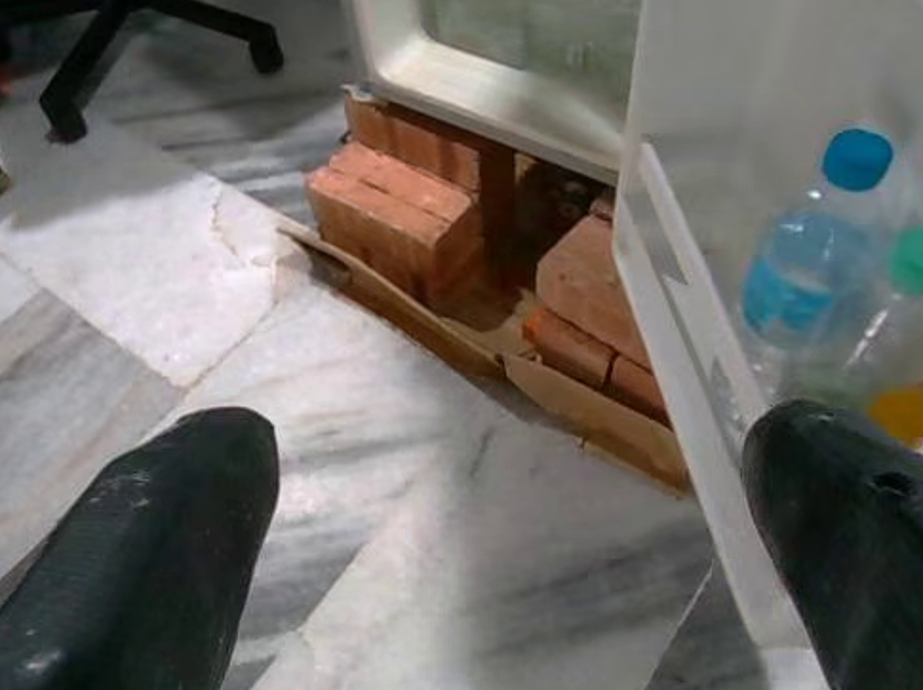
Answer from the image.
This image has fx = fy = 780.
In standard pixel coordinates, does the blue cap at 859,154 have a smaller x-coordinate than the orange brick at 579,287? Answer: no
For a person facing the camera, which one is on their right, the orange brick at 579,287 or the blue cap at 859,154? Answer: the orange brick
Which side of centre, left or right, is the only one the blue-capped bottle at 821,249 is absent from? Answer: left
